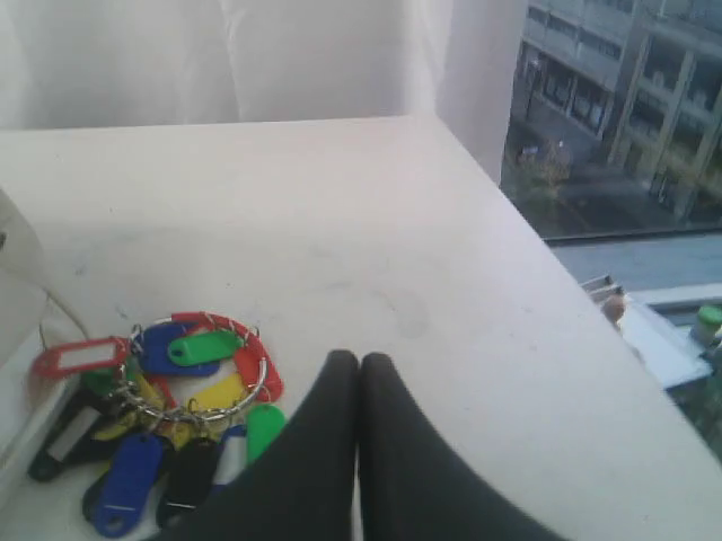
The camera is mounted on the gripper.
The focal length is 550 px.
The key tags located at (170, 411) — depth (m)?
=> 0.314m.
How far is pixel (227, 202) from me, looking through this camera (m)?
=> 0.547m.
What is the true 3D distance from pixel (630, 355) to the key tags located at (170, 411) (m)?
=> 0.297m.
does the camera sit more than 0.2m from pixel (59, 398)
(yes/no)
=> Yes.
Not the pixel distance, the real one: how far is pixel (309, 399) from pixel (227, 202) (m)?
=> 0.473m.
